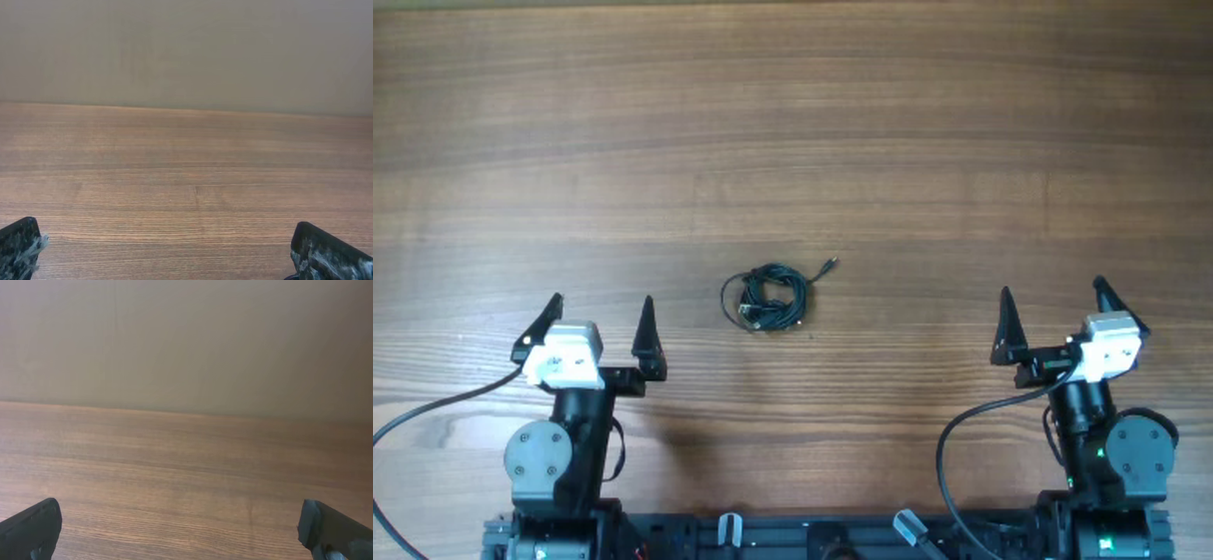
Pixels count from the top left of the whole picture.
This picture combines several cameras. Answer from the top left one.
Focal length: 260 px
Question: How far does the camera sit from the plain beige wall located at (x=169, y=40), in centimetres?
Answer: 55.9 cm

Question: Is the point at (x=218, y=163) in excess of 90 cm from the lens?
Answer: no

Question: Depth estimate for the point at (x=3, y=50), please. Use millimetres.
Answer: 525 mm

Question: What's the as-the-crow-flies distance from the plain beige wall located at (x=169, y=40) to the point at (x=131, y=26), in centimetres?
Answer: 8.4 cm

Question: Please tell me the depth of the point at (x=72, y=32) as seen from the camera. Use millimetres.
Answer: 526 mm

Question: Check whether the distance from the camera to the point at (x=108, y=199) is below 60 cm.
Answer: yes

